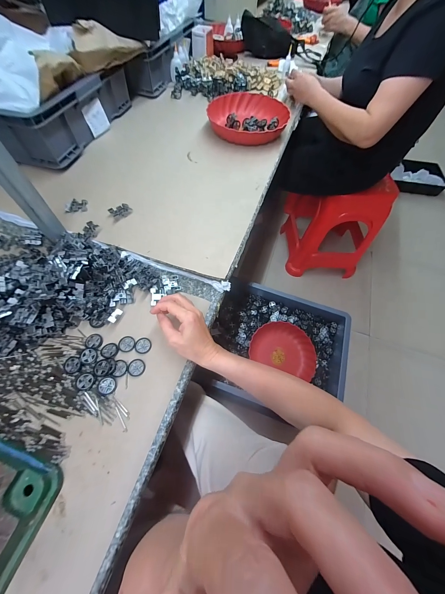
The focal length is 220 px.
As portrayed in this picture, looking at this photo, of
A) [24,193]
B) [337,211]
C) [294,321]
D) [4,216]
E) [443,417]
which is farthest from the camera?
[443,417]

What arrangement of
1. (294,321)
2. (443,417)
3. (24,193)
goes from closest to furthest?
(24,193) → (294,321) → (443,417)

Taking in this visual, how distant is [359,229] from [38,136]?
1.462 m

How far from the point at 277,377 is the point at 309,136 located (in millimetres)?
992

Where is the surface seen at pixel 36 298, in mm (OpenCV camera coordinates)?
(-308, 3, 372)

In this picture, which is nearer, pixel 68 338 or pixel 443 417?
pixel 68 338

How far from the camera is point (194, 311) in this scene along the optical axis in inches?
14.20

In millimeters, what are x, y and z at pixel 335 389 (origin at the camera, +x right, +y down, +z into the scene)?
(364, 300, 726)

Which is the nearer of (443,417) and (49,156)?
(49,156)

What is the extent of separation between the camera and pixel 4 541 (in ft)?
0.801

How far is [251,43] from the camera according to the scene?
3.135 ft

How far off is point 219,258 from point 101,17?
2.458 ft

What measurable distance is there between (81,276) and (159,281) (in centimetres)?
14.6

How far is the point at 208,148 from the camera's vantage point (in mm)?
649

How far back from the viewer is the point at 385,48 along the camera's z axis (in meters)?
0.584

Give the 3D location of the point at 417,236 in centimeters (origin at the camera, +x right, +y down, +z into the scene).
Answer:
(140.3, -43.5, 161.4)

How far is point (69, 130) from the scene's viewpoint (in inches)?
22.29

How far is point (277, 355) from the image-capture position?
0.851 m

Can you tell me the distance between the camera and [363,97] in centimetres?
66.0

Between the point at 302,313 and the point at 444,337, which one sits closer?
the point at 302,313

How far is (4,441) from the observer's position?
1.022 feet

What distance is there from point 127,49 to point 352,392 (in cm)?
152.5

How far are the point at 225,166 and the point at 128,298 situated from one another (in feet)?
1.451
